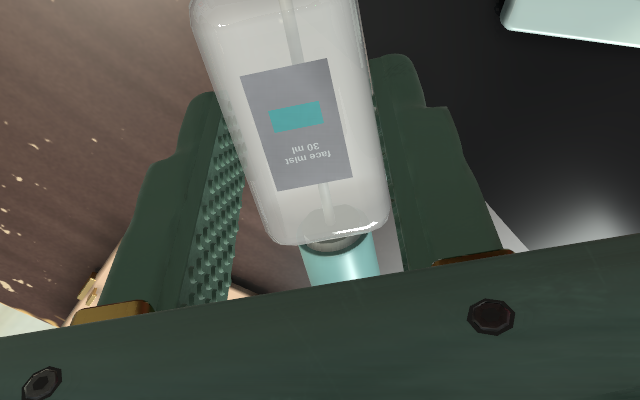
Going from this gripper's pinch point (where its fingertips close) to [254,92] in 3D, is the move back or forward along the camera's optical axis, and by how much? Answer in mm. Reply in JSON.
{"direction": "back", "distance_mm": 26}

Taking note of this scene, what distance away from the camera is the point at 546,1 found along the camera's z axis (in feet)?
0.59

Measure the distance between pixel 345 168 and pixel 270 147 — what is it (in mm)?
19

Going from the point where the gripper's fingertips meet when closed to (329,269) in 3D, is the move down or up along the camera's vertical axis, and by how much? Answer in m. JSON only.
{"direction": "down", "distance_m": 0.044}

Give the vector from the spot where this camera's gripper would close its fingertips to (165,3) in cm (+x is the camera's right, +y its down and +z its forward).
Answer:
(-4.5, -3.8, 3.3)

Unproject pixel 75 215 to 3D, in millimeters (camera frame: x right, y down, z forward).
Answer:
(-100, 6, 236)

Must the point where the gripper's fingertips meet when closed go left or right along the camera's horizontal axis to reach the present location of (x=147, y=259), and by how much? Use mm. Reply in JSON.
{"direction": "left", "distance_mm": 26}

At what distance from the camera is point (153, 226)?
106 millimetres

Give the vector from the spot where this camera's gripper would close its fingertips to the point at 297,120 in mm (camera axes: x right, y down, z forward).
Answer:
(-1, 6, -21)

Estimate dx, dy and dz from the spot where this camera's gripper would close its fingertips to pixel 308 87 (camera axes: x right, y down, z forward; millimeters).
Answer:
(1, 0, -26)

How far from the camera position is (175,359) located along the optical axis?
0.06 meters

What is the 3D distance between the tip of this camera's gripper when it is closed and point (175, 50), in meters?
0.07

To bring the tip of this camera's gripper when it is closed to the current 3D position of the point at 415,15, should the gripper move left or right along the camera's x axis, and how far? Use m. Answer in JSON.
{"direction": "right", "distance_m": 0.035}

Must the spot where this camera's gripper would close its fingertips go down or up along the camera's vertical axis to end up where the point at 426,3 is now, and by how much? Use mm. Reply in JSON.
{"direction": "up", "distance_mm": 40}

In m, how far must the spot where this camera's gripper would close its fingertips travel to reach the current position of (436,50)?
0.07

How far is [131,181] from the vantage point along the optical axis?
22.7 cm

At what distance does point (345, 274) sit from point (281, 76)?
0.209ft

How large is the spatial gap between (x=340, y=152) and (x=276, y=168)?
0.62 inches

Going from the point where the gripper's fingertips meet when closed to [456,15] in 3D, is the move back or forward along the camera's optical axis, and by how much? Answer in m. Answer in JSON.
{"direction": "forward", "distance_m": 0.039}

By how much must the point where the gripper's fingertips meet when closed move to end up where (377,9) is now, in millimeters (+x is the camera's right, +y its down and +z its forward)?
(23, -38, 37)
